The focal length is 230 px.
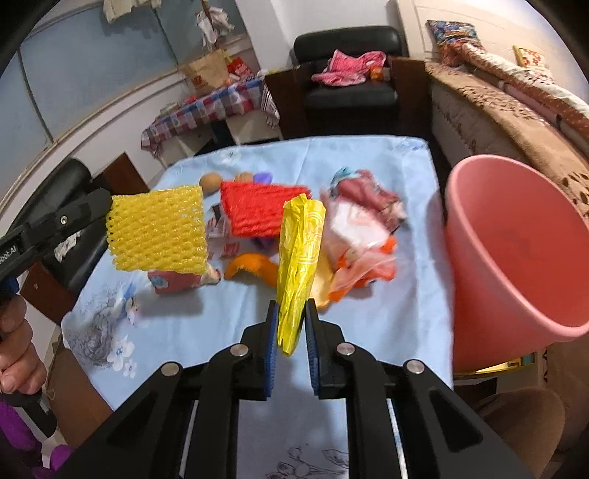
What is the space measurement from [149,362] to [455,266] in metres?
0.294

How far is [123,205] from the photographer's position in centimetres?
12.0

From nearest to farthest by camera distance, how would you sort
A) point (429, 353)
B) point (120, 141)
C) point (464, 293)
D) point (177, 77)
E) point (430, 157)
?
point (429, 353)
point (464, 293)
point (430, 157)
point (120, 141)
point (177, 77)

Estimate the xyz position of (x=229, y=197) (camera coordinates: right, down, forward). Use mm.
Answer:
(-56, -46, 189)

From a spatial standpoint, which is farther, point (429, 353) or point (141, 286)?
point (141, 286)

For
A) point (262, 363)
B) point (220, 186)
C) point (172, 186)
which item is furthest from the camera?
point (172, 186)

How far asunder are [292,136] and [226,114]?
47.8cm

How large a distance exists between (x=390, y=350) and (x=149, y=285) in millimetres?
269

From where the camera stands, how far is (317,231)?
13.1 cm

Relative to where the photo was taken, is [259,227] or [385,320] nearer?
[385,320]

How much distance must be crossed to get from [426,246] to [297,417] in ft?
0.538

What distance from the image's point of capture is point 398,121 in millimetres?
1005

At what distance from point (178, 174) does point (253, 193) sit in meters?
0.324

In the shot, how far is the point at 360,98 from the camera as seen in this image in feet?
3.205

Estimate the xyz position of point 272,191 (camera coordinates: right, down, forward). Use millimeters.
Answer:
(-19, -56, 211)

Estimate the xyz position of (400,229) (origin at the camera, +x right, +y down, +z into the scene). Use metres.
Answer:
(0.098, -0.019, 0.190)

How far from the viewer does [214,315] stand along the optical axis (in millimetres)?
193

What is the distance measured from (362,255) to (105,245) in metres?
1.105

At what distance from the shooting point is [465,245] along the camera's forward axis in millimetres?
129

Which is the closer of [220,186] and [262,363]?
[262,363]

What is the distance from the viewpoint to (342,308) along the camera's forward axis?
0.165 meters

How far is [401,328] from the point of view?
5.40 inches

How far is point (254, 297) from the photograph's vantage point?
7.65 inches
